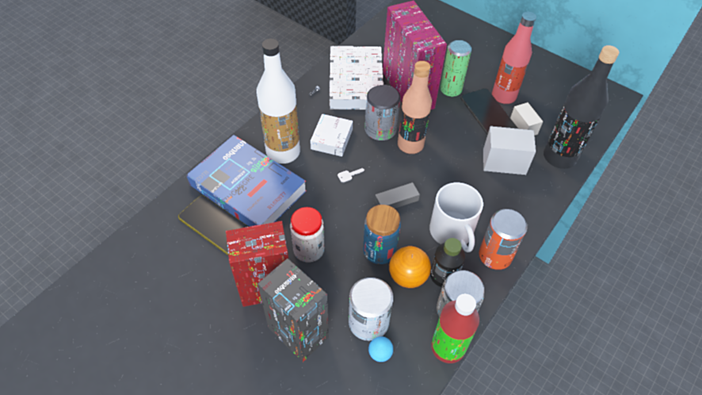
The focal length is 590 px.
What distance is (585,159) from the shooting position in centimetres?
131.7

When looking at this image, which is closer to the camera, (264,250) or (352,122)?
(264,250)

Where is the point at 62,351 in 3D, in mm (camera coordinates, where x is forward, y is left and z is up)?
(1042, 511, -273)

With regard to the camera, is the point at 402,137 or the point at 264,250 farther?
the point at 402,137

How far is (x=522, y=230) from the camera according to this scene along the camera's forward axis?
41.75 inches

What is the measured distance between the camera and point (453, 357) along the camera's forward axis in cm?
101.7

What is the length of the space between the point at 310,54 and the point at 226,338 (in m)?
1.92

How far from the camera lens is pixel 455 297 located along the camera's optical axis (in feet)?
3.31

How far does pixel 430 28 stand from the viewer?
1270 millimetres

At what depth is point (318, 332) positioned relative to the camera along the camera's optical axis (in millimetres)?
1003

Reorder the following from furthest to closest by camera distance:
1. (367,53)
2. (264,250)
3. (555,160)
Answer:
(367,53), (555,160), (264,250)

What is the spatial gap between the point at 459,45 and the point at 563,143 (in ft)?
1.05

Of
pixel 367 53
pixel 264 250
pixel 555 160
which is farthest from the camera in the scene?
pixel 367 53

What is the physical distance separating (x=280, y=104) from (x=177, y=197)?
0.30 metres

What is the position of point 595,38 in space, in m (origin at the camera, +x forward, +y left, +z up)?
(1.422, -0.593, 0.385)

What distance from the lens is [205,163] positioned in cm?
124.8

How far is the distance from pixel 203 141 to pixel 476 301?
1.69 metres

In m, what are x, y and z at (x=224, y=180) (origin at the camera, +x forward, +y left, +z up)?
(1.223, 0.263, 0.035)

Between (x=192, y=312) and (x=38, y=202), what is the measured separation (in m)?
1.47

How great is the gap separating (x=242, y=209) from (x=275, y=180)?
0.10 m

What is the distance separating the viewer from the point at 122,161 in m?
2.36

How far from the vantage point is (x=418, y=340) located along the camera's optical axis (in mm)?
1064
